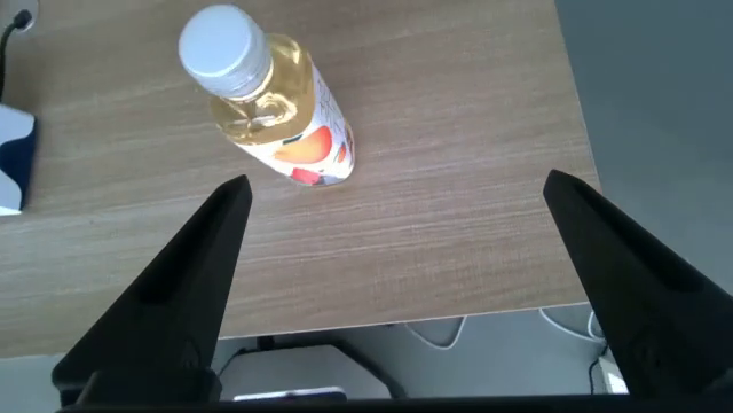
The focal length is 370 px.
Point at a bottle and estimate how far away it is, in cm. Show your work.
Position in the image: (276, 113)
Edge pixels: (219, 126), (316, 69)
Size in pixels = sqrt((316 - 219)^2 + (126 - 69)^2) = 113 px
Physical size ≈ 6.4 cm
Distance = focal length * physical size / size in pixels = 370 * 6.4 / 113 = 21.0 cm
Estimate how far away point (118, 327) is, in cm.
6.8
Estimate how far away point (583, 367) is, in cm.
96.5
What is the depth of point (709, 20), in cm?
103.3
